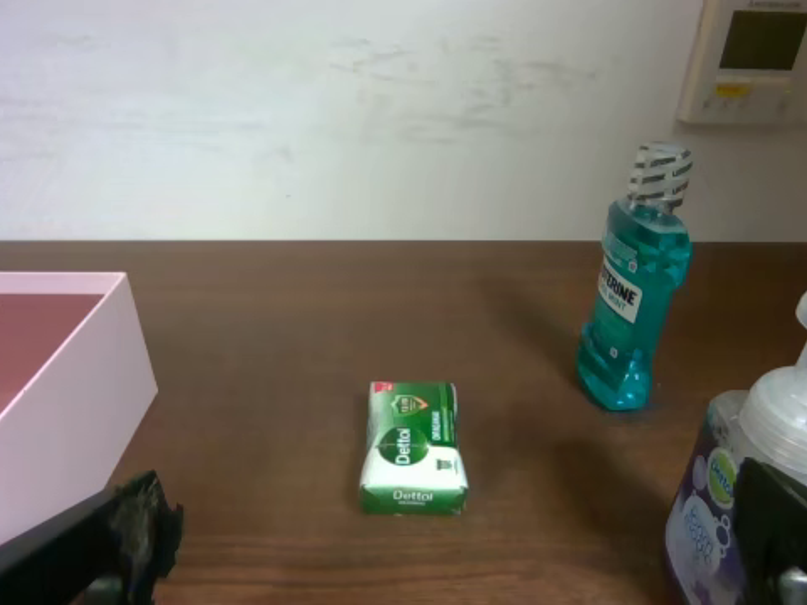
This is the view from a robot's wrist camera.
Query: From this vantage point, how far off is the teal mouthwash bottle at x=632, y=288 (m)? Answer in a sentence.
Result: The distance between the lens and the teal mouthwash bottle at x=632, y=288 is 0.347 meters.
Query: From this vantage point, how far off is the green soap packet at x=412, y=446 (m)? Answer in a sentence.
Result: The distance between the lens and the green soap packet at x=412, y=446 is 0.300 meters.
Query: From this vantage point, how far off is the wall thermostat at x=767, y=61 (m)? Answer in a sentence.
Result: The distance between the lens and the wall thermostat at x=767, y=61 is 0.561 meters.
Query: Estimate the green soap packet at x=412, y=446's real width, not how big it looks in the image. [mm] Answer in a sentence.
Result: The real-world width of the green soap packet at x=412, y=446 is close to 50 millimeters.
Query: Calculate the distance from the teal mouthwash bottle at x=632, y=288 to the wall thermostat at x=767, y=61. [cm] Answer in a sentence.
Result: A straight line from the teal mouthwash bottle at x=632, y=288 to the wall thermostat at x=767, y=61 would be 39.1 centimeters long.
